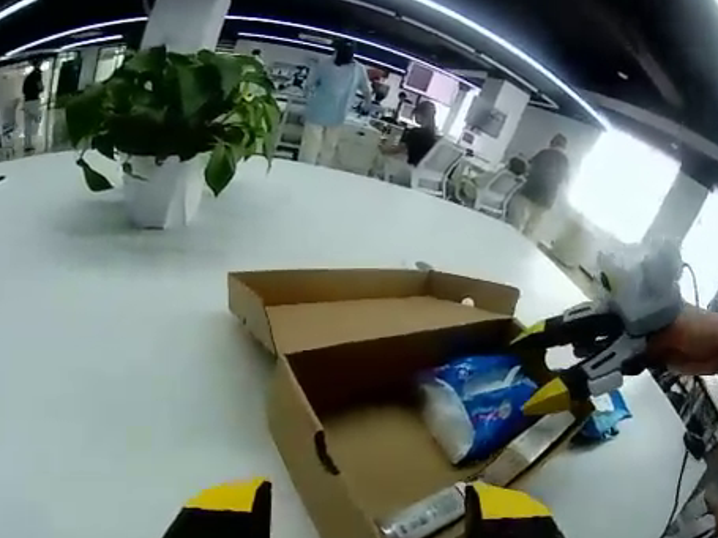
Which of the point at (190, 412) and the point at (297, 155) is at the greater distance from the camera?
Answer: point at (297, 155)
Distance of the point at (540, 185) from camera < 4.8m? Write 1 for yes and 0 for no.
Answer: 1
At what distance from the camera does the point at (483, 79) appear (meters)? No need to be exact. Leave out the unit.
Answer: 4.9
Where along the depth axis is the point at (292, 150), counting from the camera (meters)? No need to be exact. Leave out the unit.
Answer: 2.8
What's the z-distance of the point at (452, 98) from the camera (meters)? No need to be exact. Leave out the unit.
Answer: 3.0
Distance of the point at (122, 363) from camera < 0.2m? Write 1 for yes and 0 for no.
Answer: 0
